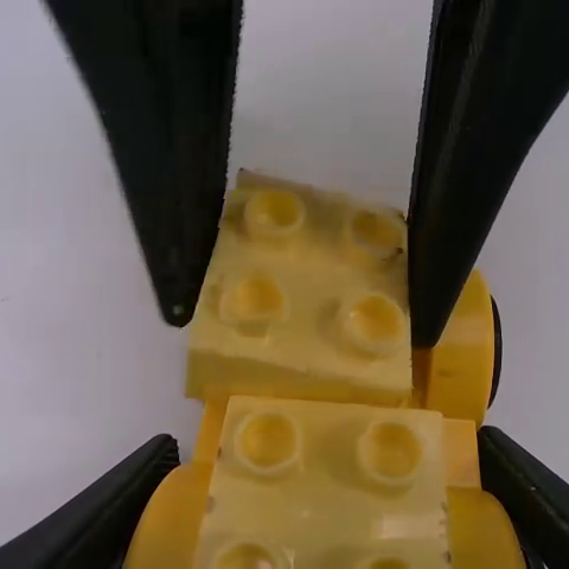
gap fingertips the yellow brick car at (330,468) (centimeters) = 3
